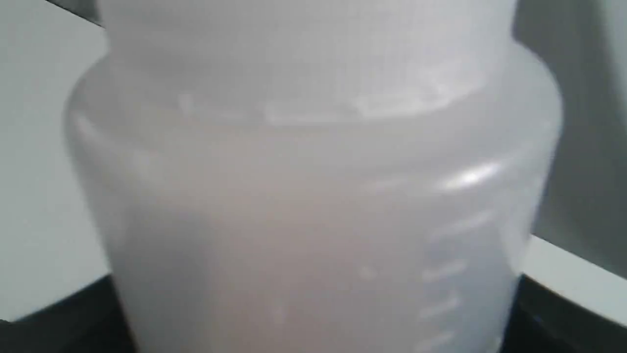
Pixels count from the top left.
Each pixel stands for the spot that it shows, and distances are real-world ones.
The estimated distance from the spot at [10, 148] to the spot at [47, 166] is 5.4cm.
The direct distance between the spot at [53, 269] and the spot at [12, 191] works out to 11.1cm.
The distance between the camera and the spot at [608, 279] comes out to 41.0cm.
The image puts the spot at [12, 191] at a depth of 42.7cm.
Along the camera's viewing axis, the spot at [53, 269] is 37.2cm out.
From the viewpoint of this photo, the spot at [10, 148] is 46.7cm away.
